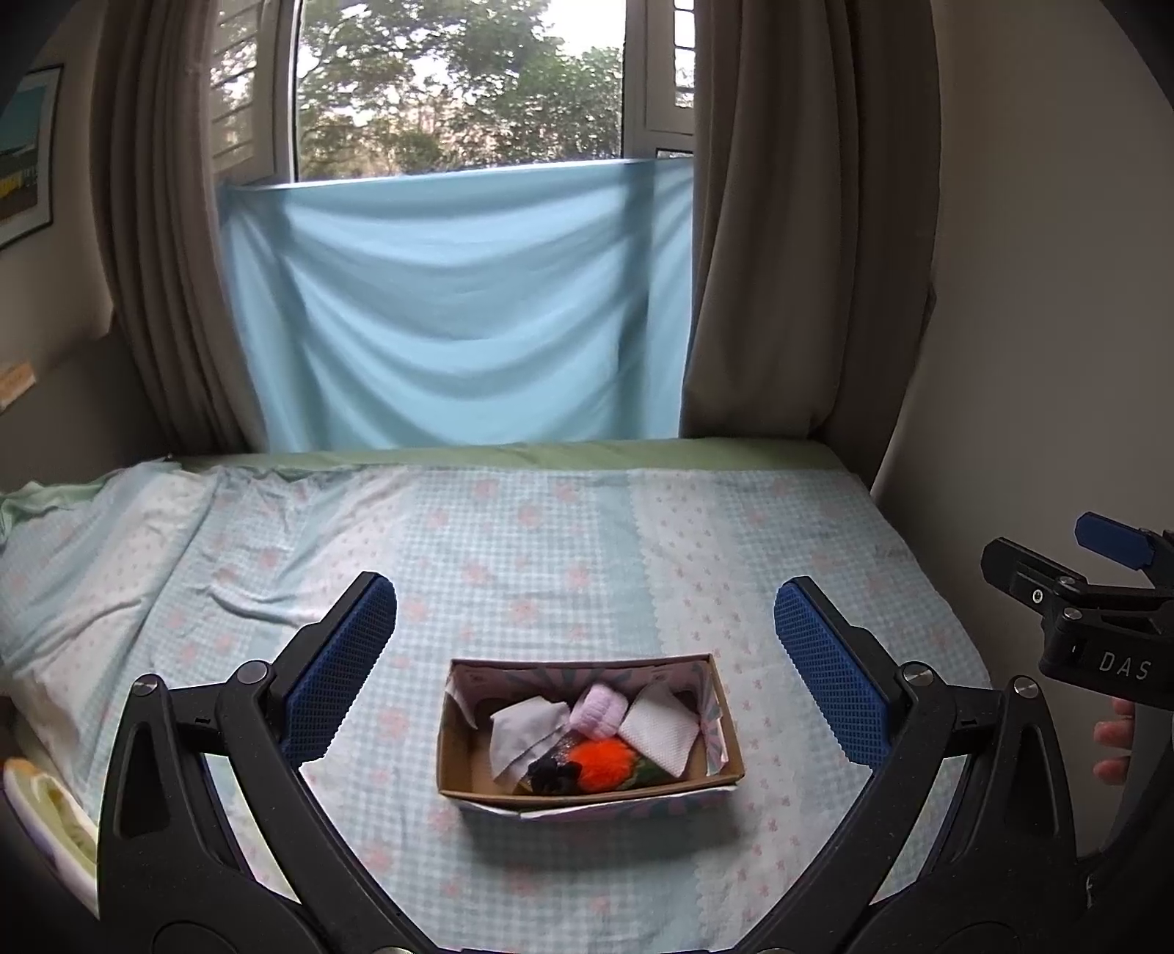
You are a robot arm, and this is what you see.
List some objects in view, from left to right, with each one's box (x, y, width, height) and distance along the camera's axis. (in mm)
light blue cloth: [220, 159, 473, 293], 1046 mm
cardboard box: [437, 655, 308, 165], 494 mm
white folded cloth: [489, 696, 81, 91], 420 mm
black hair clip: [528, 754, 53, 42], 370 mm
orange fluffy object: [565, 737, 73, 57], 396 mm
pink rolled cloth: [568, 682, 61, 58], 441 mm
white folded cloth: [618, 682, 81, 97], 454 mm
brown curtain: [682, 0, 258, 484], 590 mm

